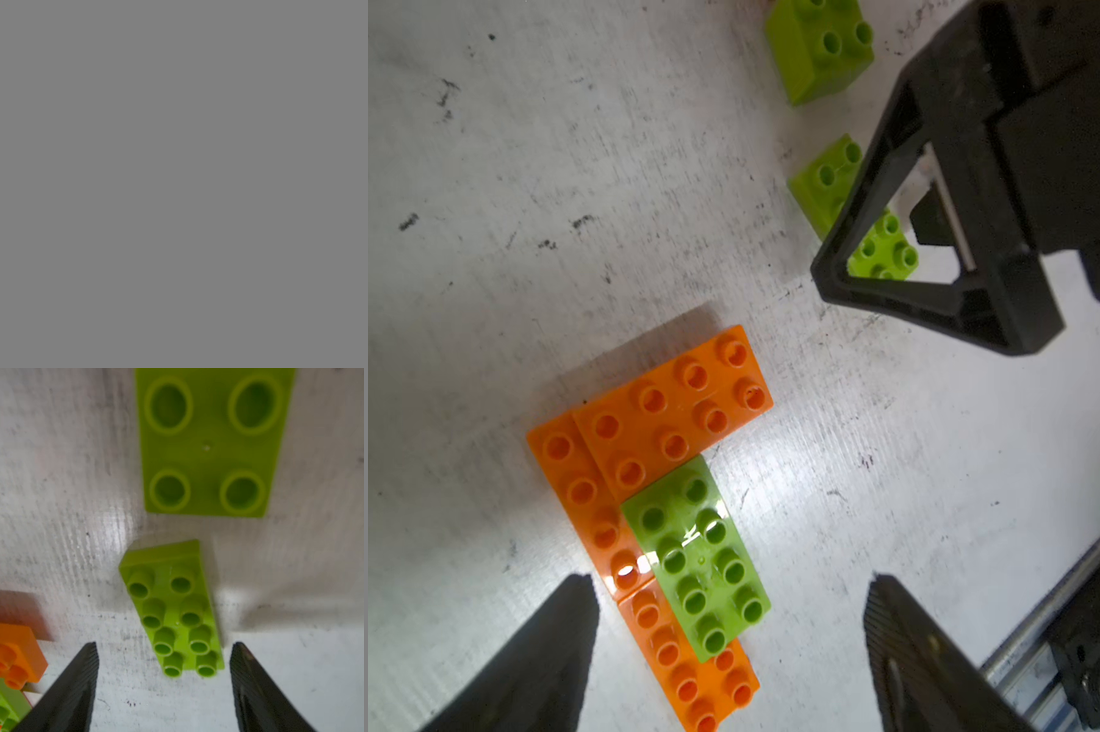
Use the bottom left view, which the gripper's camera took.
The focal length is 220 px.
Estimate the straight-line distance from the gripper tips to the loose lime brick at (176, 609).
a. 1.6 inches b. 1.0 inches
b.
